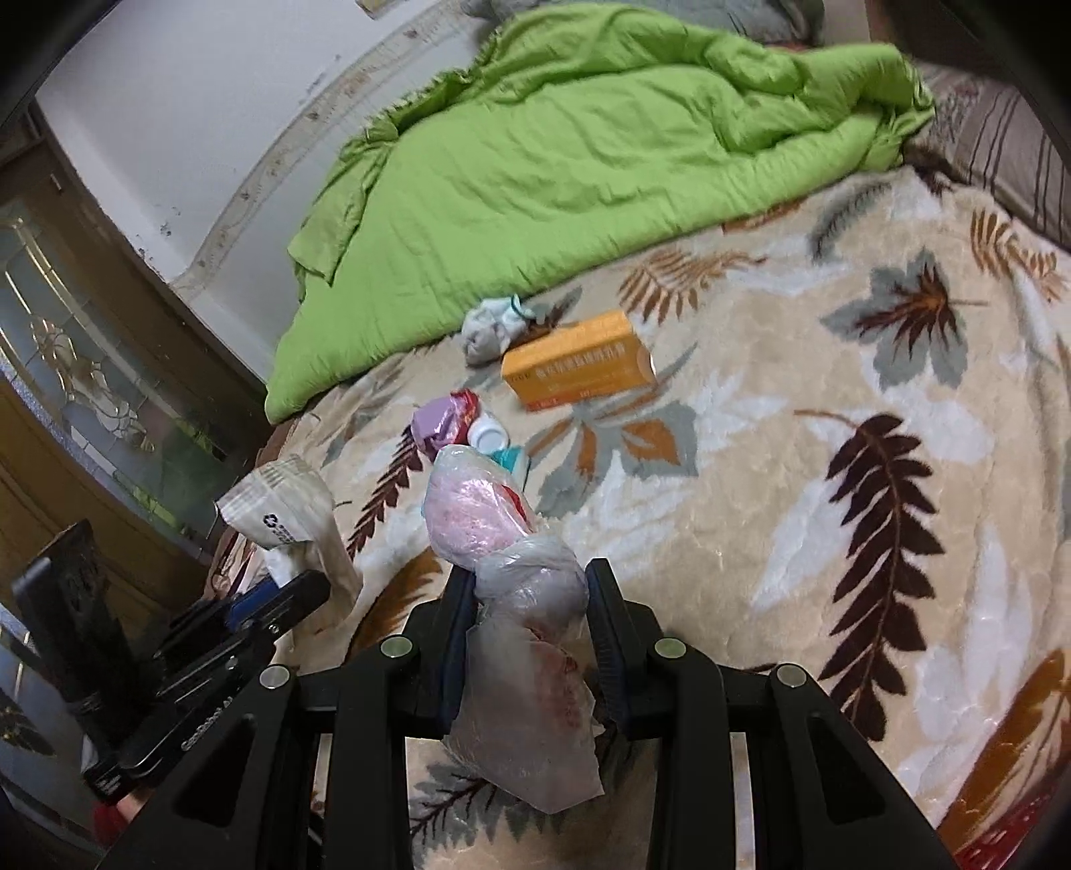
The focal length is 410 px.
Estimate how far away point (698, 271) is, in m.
0.323
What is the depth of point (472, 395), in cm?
31.2
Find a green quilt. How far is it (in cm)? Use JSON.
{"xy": [596, 134], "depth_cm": 42.7}
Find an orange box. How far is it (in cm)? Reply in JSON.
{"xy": [593, 357], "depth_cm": 26.9}
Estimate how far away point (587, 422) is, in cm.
28.4
